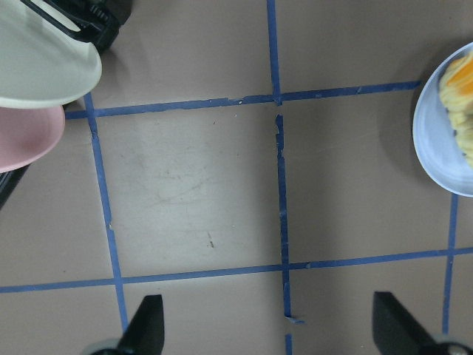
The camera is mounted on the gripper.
- how far do I still have to push forward to be even with the round pink plate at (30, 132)
Answer in centimetres.
- The round pink plate lies ahead of the gripper tips, along the gripper axis, by 21.9 cm.
- Move the end effector until it points at the round pink plate — how far in each direction, sideways and vertical? Answer in centimetres.
- Pointing the fingers straight at the round pink plate calls for a shift of 23.8 cm left and 8.5 cm up.
